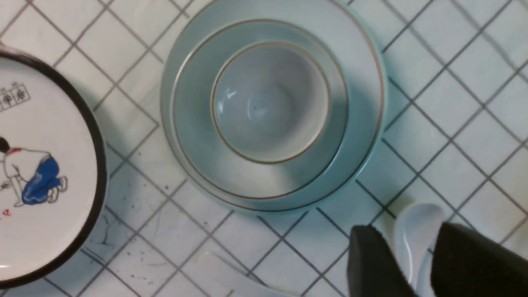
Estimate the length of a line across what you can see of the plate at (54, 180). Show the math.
Actual size ~ 15.7 cm
Edges: (53, 69), (53, 270)
Size in the image = 270 - 69 = 201 px
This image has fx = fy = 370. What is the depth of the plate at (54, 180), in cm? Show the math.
Distance = focal length * actual size / size in the image = 370 * 15.7 / 201 = 28.9 cm
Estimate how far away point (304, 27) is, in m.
0.294
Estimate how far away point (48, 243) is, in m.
0.303
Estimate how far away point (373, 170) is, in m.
0.318
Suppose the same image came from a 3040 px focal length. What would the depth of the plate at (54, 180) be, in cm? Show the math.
Distance = focal length * actual size / size in the image = 3040 * 15.7 / 201 = 237.5 cm
